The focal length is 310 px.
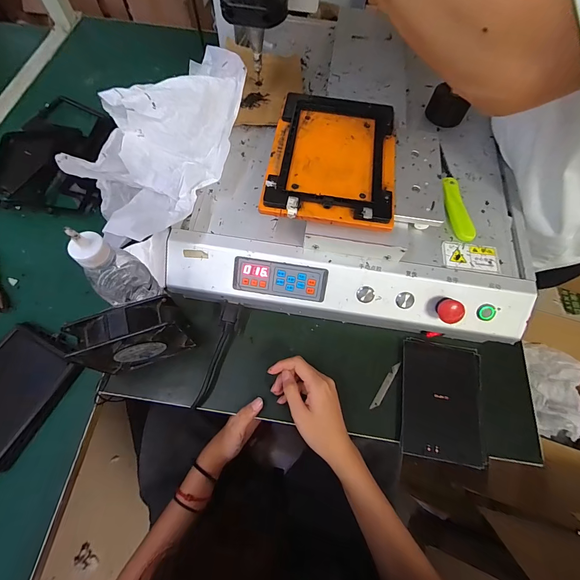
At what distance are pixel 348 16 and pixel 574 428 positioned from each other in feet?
2.937

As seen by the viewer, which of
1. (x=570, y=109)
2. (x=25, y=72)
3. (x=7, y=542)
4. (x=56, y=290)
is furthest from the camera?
(x=25, y=72)

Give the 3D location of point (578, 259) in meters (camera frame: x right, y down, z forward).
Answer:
(0.441, -0.046, 0.469)

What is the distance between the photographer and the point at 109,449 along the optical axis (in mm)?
1049

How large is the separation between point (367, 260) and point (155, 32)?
2.678ft

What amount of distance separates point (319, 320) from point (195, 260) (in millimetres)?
201

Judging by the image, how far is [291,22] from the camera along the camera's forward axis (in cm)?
56.6

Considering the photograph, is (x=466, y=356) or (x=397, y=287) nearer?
(x=397, y=287)

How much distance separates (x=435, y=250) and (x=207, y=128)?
34.4 cm

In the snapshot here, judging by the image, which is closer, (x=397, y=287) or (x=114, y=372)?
(x=397, y=287)

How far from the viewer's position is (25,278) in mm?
495

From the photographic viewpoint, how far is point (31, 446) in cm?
40.3

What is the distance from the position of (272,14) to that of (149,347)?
16.95 inches

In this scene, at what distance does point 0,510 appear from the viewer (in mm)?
376

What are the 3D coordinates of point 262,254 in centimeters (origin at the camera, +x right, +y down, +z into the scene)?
(-3.4, -4.3, 37.7)

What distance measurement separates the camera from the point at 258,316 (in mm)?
458

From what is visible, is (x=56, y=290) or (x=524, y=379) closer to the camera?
(x=524, y=379)

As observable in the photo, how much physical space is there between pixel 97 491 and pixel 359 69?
4.433 ft

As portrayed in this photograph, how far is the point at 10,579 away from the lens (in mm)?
358

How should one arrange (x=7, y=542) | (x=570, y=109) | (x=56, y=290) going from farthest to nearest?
(x=56, y=290) → (x=7, y=542) → (x=570, y=109)

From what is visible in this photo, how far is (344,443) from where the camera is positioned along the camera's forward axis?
0.362 m

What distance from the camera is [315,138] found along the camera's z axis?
389 millimetres

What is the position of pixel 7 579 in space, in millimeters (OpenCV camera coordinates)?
(-329, 337, 357)
